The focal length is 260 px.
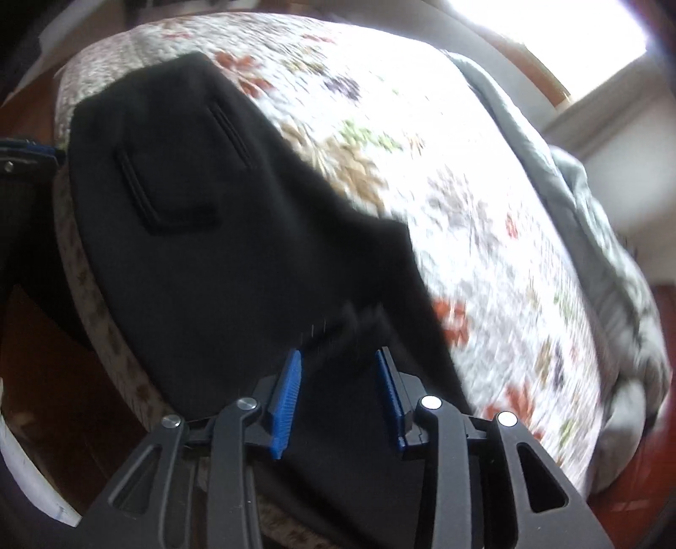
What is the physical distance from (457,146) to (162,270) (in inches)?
21.72

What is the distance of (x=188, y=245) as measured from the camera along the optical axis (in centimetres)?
15.8

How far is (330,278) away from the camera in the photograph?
19.7 centimetres

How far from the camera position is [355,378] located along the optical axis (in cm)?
18.2

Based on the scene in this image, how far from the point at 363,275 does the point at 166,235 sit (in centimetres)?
15.4

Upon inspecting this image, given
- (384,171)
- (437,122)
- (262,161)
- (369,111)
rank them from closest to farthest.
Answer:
(262,161), (384,171), (369,111), (437,122)

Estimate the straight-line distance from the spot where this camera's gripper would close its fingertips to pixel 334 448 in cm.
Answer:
8.2

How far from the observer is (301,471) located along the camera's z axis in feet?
0.471

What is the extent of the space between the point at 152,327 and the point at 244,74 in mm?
337

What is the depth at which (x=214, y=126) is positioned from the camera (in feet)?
0.568

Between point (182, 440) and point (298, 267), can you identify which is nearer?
point (182, 440)

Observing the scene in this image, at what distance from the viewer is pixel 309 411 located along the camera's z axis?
16.1 cm

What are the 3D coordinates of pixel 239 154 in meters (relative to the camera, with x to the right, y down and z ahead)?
(-0.080, -0.110, 0.182)

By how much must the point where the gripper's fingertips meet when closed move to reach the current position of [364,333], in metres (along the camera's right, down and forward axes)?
(0.019, -0.002, 0.065)

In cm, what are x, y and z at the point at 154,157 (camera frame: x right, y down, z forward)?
(-15.2, -10.8, 15.5)

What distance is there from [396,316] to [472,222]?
224 mm

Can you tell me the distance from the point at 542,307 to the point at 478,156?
1.211ft

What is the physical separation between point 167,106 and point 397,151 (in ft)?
0.948

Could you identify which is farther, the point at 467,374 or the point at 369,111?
the point at 369,111

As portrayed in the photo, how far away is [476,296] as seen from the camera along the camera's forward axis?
0.902ft

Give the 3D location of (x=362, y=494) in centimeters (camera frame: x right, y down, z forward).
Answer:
(1.9, 15.7, 15.2)

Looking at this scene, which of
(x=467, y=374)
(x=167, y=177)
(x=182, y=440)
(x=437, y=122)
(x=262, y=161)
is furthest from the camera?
(x=437, y=122)

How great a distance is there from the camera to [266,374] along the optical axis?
158mm

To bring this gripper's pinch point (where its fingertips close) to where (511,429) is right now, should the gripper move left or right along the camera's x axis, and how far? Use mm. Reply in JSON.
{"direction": "right", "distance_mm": 53}

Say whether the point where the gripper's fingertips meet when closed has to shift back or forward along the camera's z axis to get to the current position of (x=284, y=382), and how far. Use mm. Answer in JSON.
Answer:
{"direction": "back", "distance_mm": 38}

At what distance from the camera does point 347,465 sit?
157 mm

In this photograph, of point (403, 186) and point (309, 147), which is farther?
point (403, 186)
